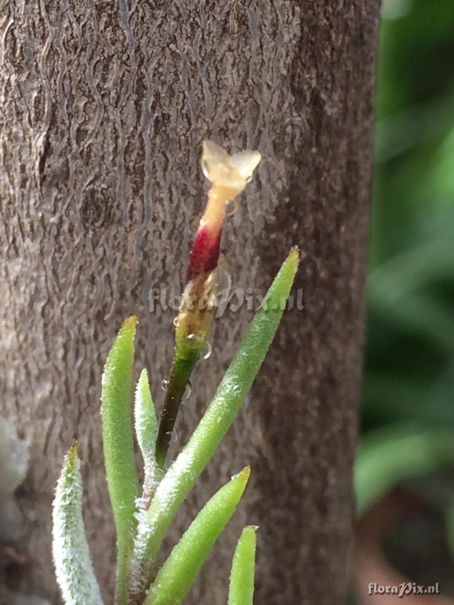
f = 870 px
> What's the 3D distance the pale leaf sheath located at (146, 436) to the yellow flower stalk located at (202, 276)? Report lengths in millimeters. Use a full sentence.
The distance separating the pale leaf sheath located at (146, 436) and the yellow flower stalk located at (202, 276) is roughly 13mm.
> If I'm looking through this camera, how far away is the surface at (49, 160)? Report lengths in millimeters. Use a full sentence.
The distance from the camera to the surface at (49, 160) is 62mm.
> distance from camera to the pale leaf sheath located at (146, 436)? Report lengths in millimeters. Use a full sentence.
Measured from the camera, the pale leaf sheath located at (146, 436) is 57mm away.
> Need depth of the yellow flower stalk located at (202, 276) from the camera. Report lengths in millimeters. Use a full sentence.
In camera coordinates, the yellow flower stalk located at (202, 276) has a depth of 50mm.
